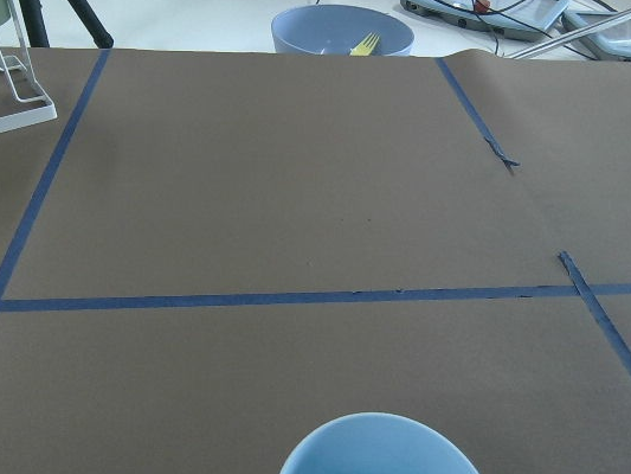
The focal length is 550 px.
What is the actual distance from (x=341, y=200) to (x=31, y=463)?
0.283 m

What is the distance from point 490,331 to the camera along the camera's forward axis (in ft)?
1.182

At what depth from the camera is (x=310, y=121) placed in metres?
0.551

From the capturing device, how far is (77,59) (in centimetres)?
61.8

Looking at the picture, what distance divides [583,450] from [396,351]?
0.115 m

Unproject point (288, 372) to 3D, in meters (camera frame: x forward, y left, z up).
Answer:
(0.326, 0.016, -0.080)

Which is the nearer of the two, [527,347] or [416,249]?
[527,347]

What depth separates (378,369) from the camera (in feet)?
1.091

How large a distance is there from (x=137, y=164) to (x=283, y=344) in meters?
0.229

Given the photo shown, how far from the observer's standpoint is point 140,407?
30.3 centimetres

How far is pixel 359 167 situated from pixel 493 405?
247 millimetres

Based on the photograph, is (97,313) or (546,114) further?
(546,114)

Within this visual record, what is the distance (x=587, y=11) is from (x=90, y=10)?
0.931 metres

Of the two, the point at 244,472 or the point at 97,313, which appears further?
the point at 97,313

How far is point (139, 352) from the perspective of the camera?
33.0cm

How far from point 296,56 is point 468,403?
481 mm

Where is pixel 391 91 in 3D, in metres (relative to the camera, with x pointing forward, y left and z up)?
(0.610, -0.084, 0.160)

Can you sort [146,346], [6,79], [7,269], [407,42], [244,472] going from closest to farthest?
[244,472], [146,346], [7,269], [6,79], [407,42]

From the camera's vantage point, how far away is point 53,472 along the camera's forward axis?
27.3 cm

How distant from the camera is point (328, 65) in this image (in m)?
0.652

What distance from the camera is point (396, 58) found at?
67.9 centimetres

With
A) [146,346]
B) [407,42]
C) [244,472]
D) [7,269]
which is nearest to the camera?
[244,472]

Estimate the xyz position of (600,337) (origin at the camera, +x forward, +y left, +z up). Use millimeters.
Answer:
(363, -189, -66)
